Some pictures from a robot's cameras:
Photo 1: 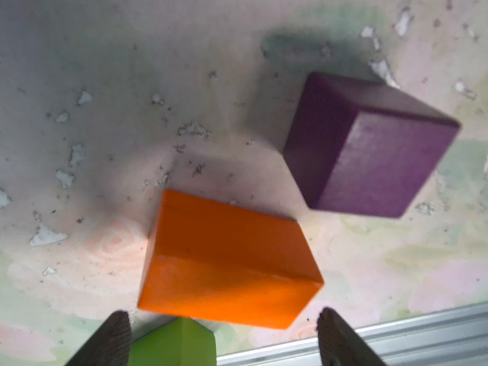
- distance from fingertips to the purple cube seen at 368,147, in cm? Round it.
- 7 cm
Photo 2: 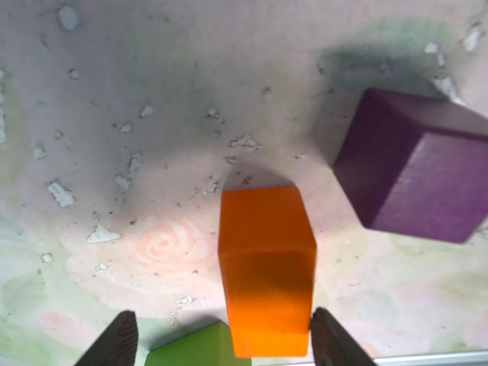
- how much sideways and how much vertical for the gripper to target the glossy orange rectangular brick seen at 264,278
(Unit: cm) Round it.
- right: 1 cm; up: 2 cm
